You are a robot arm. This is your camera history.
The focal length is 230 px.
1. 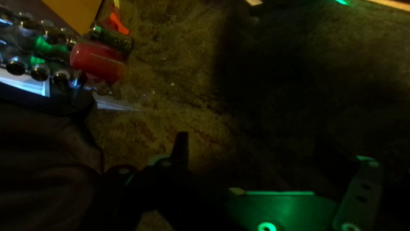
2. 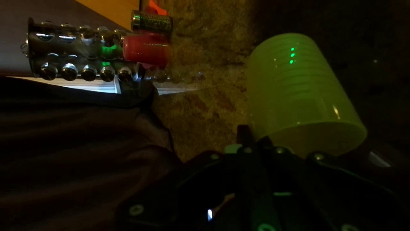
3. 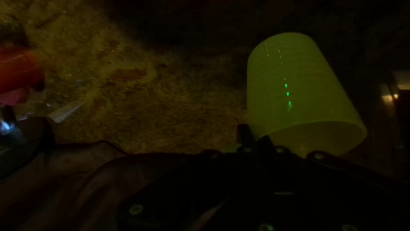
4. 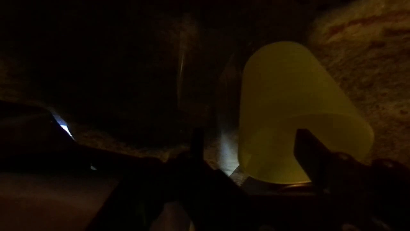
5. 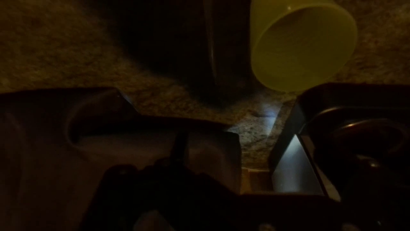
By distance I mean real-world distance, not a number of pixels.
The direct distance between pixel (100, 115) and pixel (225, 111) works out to 0.176 m.
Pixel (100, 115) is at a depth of 0.312 m.
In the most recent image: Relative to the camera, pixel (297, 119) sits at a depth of 0.334 m.
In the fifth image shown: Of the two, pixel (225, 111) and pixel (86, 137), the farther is pixel (225, 111).
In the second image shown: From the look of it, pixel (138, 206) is 0.086 m from the camera.
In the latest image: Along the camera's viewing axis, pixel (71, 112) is 0.293 m out.
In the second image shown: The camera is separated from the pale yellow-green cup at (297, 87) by 0.142 m.
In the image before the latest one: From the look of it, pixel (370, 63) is 0.192 m from the camera.
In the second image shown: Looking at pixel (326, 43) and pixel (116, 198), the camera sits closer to pixel (326, 43).
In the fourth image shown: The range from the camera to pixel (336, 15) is 0.164 m.
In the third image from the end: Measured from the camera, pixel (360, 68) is 0.225 m away.
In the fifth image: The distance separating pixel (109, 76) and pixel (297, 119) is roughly 0.263 m.
